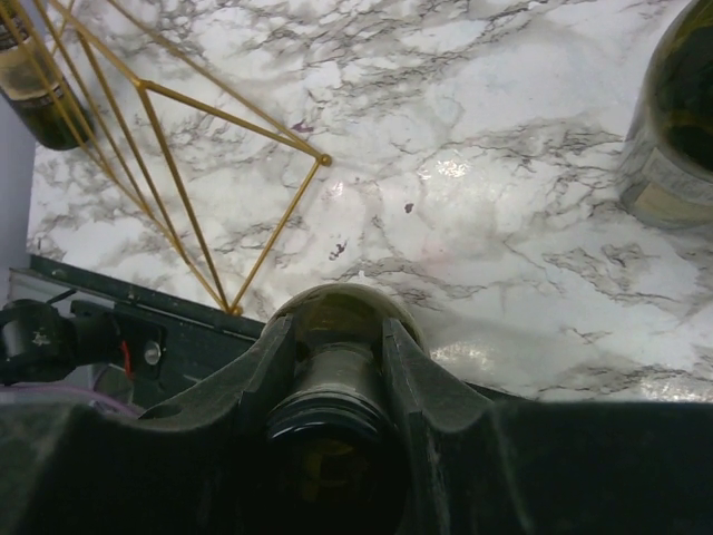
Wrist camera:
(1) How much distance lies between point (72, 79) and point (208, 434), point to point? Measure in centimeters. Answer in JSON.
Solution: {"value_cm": 76.3}
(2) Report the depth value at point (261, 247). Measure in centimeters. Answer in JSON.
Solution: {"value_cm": 47.2}
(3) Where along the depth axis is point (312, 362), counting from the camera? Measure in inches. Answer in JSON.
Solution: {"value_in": 5.1}
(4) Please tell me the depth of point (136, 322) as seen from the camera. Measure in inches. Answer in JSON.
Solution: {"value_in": 22.0}
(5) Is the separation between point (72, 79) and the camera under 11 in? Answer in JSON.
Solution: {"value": false}
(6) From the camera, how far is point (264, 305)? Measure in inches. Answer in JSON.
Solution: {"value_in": 18.5}
